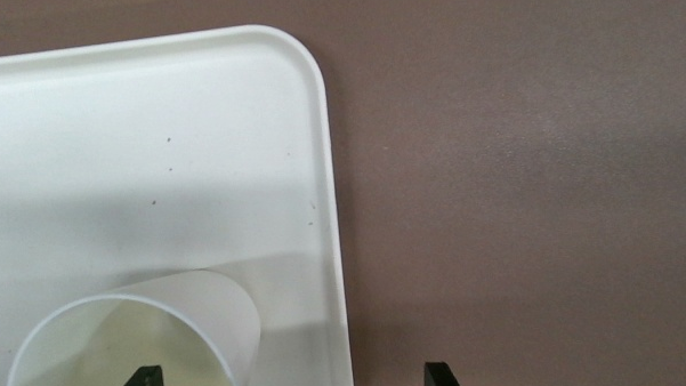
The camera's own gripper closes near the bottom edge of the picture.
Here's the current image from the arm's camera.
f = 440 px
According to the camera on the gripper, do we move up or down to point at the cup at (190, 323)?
Up
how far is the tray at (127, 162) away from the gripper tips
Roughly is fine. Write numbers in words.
Five inches
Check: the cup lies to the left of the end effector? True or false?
True
